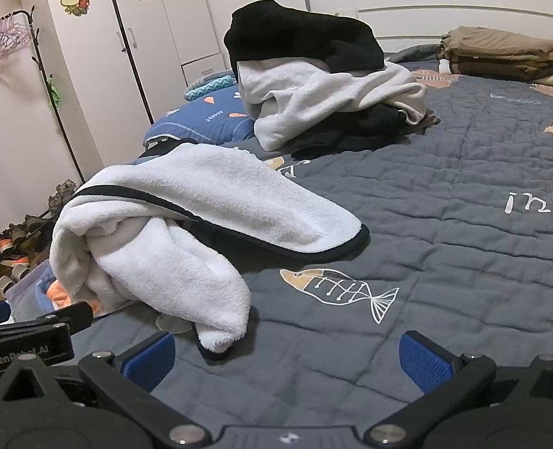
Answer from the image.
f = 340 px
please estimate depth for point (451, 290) The camera is 0.324 m from point (451, 290).
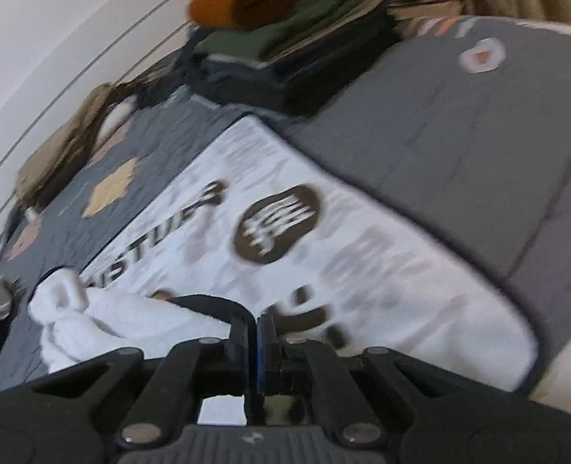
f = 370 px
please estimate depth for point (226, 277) The camera is 0.398 m from point (226, 277).
